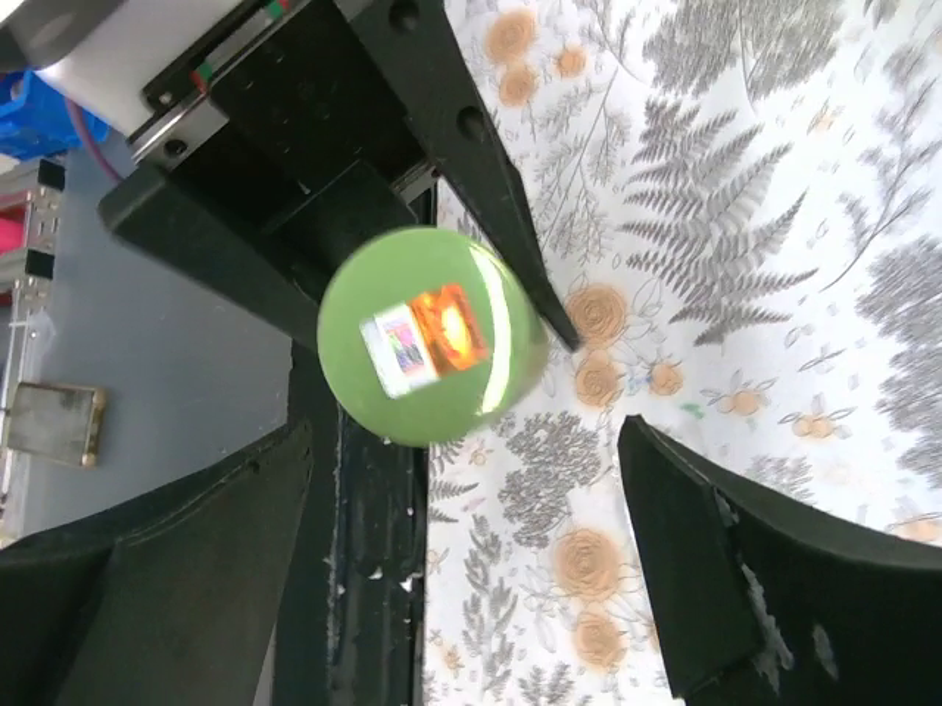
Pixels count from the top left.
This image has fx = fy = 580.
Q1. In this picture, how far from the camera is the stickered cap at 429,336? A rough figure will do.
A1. It's about 0.13 metres away.

